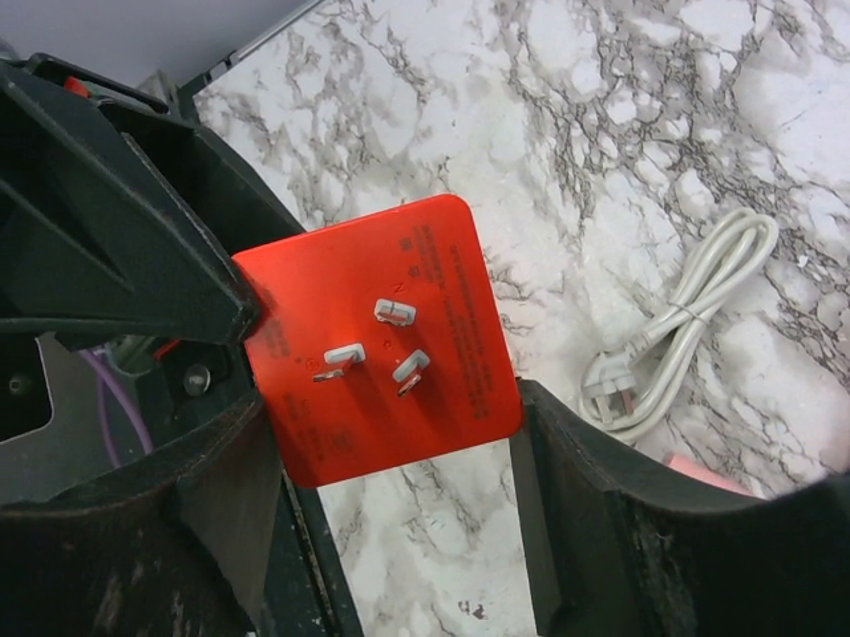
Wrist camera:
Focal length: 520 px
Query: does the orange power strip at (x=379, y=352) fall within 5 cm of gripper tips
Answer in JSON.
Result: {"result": true}
